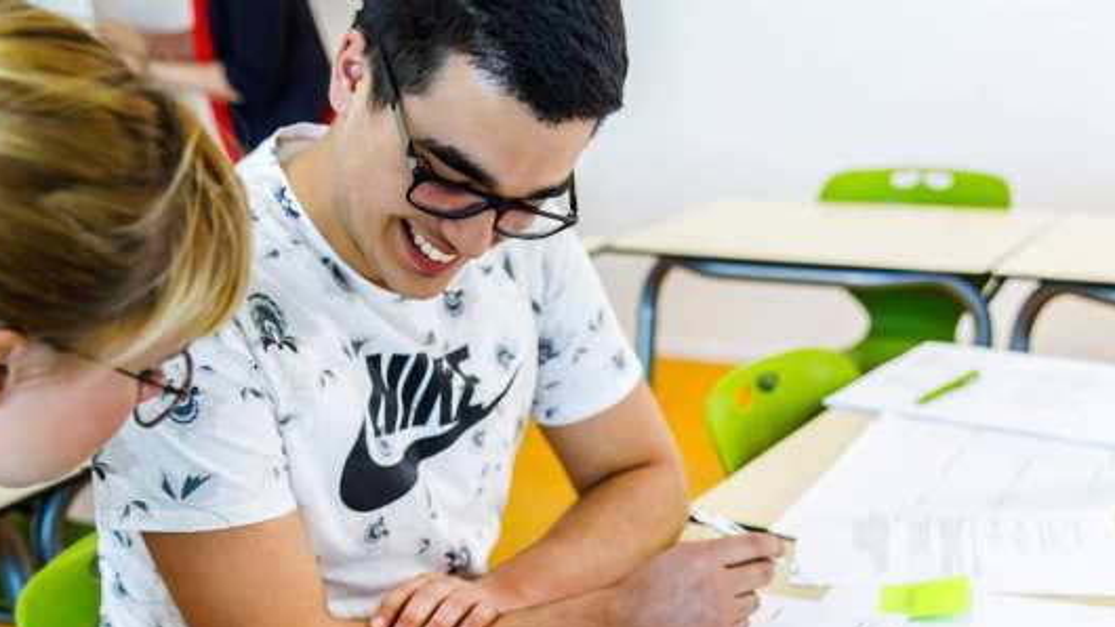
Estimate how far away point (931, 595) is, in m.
1.213
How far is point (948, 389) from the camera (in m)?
1.785
